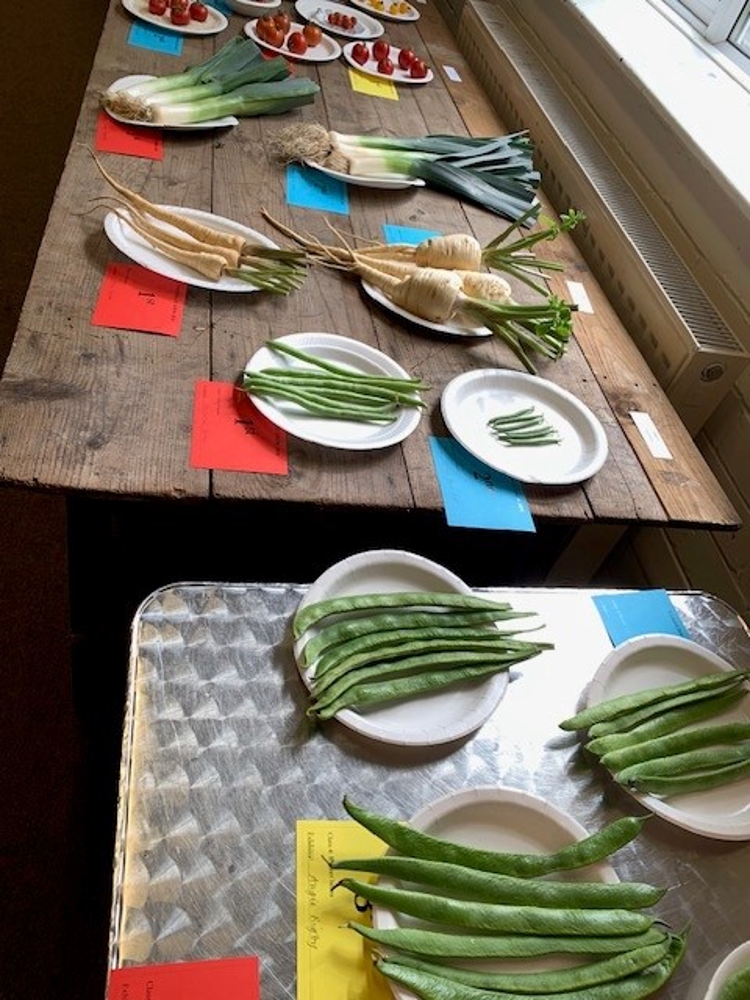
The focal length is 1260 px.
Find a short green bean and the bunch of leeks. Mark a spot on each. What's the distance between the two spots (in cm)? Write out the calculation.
Short green bean: pixel (500, 913), depth ≈ 109.5 cm
Bunch of leeks: pixel (428, 163), depth ≈ 202.3 cm
Gap across the image ≈ 90.0 cm
Depth gap = 202.3 - 109.5 = 92.8 cm
Distance = √(gap across the image² + depth gap²) = √(90.0² + 92.8²) = 129.3 cm
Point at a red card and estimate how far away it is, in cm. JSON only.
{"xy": [235, 433], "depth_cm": 144.6}
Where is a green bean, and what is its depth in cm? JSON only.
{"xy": [507, 883], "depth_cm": 111.4}
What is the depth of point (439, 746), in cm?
122.4
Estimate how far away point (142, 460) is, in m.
1.377
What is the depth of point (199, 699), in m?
1.208
